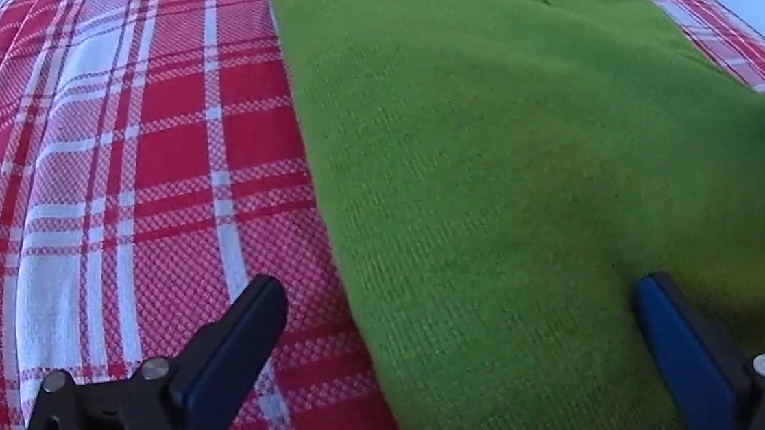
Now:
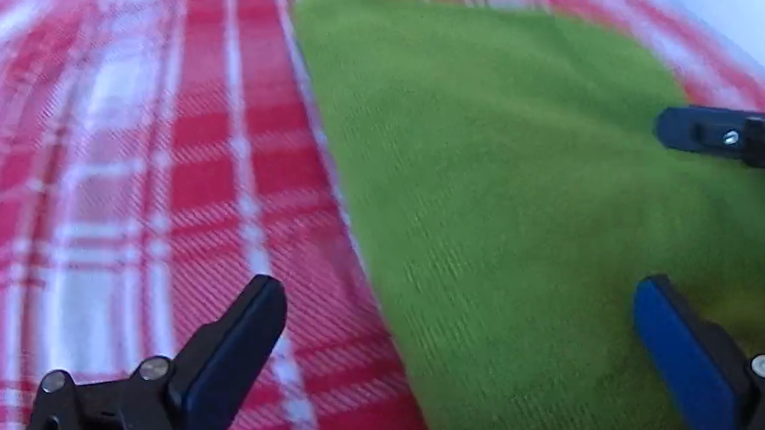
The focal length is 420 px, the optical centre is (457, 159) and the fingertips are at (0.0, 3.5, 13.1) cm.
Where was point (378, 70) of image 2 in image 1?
[358, 26]
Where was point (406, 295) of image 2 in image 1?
[379, 281]
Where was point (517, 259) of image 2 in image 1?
[496, 245]
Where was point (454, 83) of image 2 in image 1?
[438, 40]
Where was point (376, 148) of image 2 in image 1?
[351, 113]
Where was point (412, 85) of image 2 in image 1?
[393, 38]
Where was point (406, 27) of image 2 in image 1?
out of view
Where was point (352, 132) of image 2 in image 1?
[325, 95]
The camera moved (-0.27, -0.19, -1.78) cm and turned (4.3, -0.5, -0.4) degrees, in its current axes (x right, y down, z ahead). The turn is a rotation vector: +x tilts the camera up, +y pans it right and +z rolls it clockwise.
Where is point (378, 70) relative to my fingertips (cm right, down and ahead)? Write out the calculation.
Match in image 1: (358, 26)
Lens distortion: too large to triangulate
Estimated depth ≈ 18.4 cm
Right of the camera ≈ -3.6 cm
Down from the camera ≈ -4.0 cm
Offset = (right, down, depth) − fingertips = (-3.6, -4.0, 18.4) − (0.0, 3.5, 13.1) = (-3.6, -7.5, 5.3) cm
Between the fingers? no
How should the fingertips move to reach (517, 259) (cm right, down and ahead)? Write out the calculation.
Match in image 1: (496, 245)
Lens distortion: too large to triangulate
Estimated depth ≈ 11.8 cm
Right of the camera = (x − centre x) × depth ÷ focal length = (517 − 457) × 11.8 ÷ 420 = 1.7 cm
Down from the camera = (y − centre y) × depth ÷ focal length = (259 − 159) × 11.8 ÷ 420 = 2.8 cm
Offset = (right, down, depth) − fingertips = (1.7, 2.8, 11.8) − (0.0, 3.5, 13.1) = (1.7, -0.7, -1.3) cm
Between the fingers? yes
